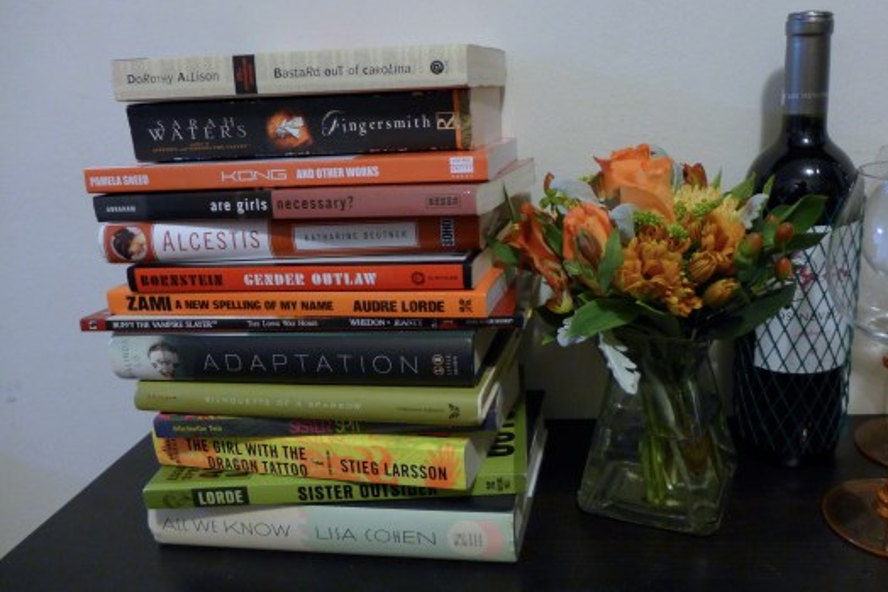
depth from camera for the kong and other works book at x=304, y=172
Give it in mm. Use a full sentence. The range from the camera to the kong and other works book at x=304, y=172 is 537 millimetres.
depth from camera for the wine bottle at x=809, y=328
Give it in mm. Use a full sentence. The range from the camera to the wine bottle at x=809, y=328 is 594 millimetres.
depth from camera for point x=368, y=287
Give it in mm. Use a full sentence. The range from the camera to point x=368, y=287 is 546 millimetres.
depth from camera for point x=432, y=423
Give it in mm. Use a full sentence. The range from the camera to point x=432, y=423 is 532 millimetres.
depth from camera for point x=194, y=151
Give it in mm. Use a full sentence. The range from the camera to point x=194, y=151 is 563 millimetres.
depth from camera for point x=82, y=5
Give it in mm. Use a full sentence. The range from the camera to point x=82, y=5 is 658 millimetres.
